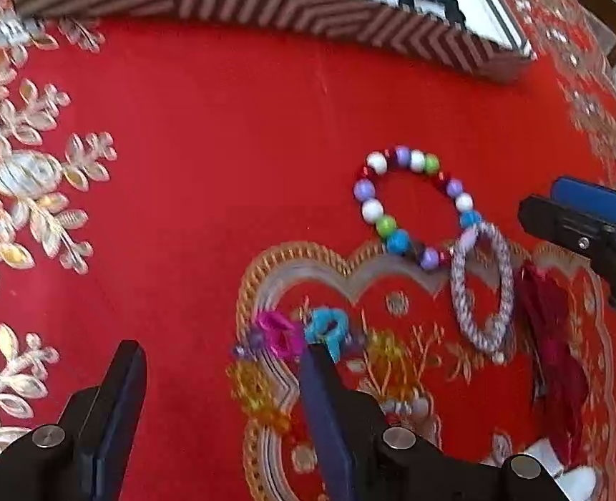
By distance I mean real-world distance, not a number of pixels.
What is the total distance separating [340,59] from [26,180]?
16.9 cm

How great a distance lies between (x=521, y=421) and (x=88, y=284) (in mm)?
222

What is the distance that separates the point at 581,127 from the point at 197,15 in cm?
35.2

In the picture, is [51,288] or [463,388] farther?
[463,388]

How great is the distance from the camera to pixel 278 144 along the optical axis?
0.622 feet

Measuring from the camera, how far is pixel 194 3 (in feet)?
0.59

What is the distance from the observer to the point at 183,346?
0.484 ft

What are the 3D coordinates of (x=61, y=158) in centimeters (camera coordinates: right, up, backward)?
(-9.2, 3.6, -14.7)

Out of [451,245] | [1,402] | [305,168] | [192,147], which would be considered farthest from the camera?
[451,245]

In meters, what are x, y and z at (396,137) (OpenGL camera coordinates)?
(0.047, 0.058, -0.222)

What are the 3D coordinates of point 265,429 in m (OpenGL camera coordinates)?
(-0.014, -0.065, -0.151)

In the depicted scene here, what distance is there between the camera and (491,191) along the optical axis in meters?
0.24

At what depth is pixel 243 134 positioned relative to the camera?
0.18 m

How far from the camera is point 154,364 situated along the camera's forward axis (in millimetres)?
141

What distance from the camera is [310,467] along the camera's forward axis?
0.505 feet

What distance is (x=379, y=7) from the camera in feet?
0.67

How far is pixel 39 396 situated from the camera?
0.396 ft

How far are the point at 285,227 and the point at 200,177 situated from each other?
0.129 ft

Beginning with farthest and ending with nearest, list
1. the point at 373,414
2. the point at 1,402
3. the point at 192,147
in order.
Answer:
the point at 192,147 → the point at 1,402 → the point at 373,414

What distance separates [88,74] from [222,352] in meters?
0.13

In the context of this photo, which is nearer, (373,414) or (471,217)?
(373,414)

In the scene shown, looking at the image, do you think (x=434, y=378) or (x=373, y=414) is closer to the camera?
(x=373, y=414)

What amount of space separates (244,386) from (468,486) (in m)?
0.10
